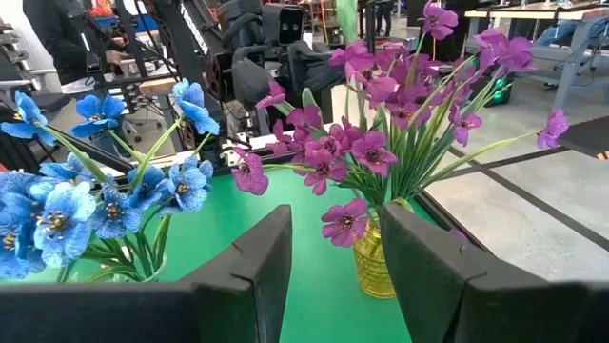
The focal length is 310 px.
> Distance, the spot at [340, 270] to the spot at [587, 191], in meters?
2.07 m
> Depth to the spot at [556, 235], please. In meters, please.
1.50 m
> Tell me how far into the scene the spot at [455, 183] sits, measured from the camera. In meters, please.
2.00 m
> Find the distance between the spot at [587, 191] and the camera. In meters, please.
1.76 m
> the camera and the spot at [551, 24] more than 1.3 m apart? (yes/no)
yes
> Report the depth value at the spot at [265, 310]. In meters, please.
0.07 m
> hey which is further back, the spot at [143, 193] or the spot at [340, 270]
the spot at [340, 270]
